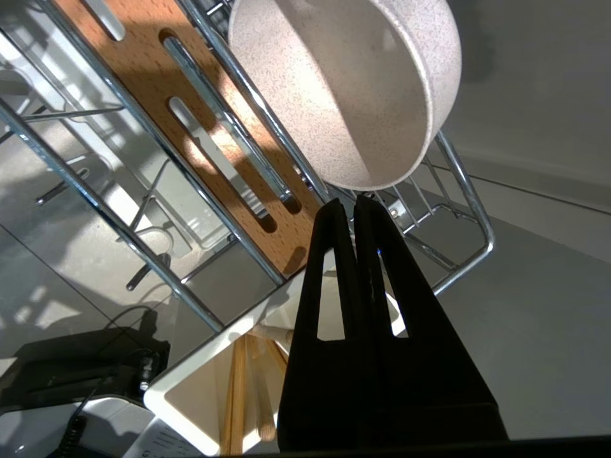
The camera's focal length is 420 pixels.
How far off is the bowl at x=352, y=89 from whoever took this picture? (Unit: metres)

~0.238 m.

What's the distance to the surface at x=200, y=127 from the camera position? (Unit: metres)

~0.220 m.

closer to camera: the surface at x=351, y=136 or the surface at x=115, y=72?

The surface at x=115, y=72.

